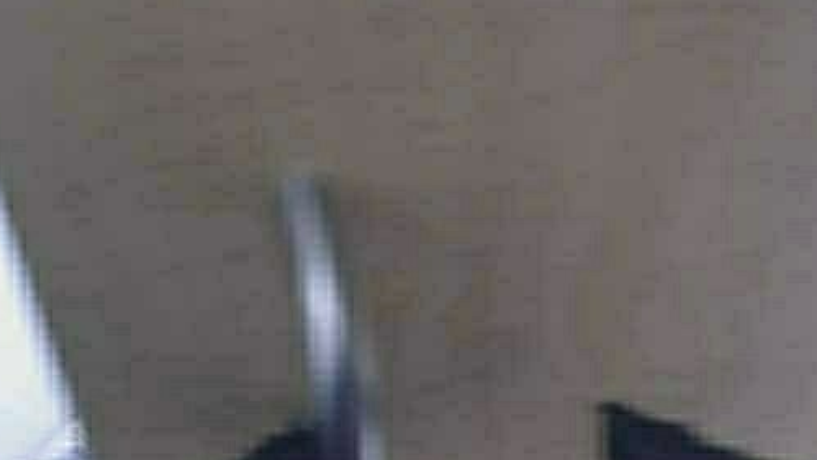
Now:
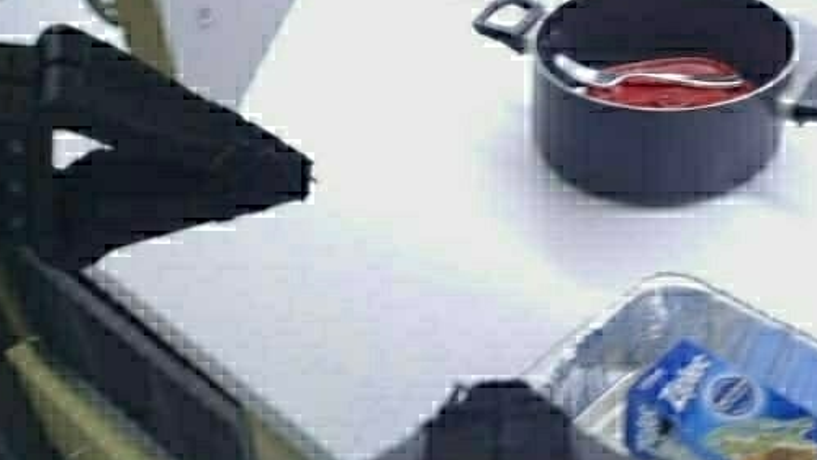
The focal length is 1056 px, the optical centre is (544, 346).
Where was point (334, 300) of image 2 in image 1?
out of view
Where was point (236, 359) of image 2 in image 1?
out of view
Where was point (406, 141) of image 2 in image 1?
out of view
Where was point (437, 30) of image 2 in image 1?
out of view
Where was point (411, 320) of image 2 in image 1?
out of view
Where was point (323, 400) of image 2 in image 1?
out of view
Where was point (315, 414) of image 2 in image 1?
out of view
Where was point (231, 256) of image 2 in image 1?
out of view
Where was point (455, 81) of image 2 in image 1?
out of view
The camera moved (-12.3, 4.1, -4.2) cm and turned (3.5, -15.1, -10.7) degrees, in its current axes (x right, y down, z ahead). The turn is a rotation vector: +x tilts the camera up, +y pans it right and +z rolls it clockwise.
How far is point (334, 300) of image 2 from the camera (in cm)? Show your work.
Same point in image 1: out of view, so can't triangulate
Estimated depth ≈ 81.1 cm
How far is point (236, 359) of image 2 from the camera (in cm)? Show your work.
Same point in image 1: out of view, so can't triangulate
Estimated depth ≈ 76.6 cm
